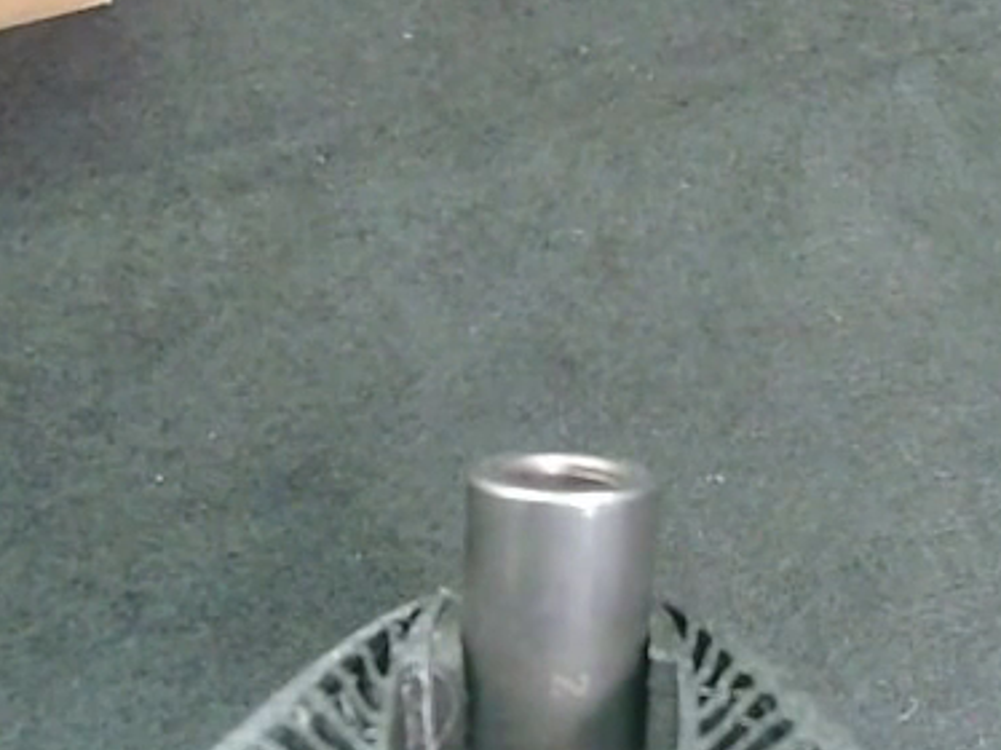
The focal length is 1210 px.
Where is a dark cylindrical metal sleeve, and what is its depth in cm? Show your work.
Pixel: (560, 566)
Endpoints: (465, 643), (646, 660)
Size in the image = √((646 − 465)² + (660 − 643)²) = 182 px
True size ≈ 1.8 cm
Depth = focal length × true size ÷ size in the image = 1210 × 1.8 ÷ 182 = 12.0 cm
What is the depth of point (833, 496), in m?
0.20
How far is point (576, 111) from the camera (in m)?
0.22
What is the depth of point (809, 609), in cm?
19.0
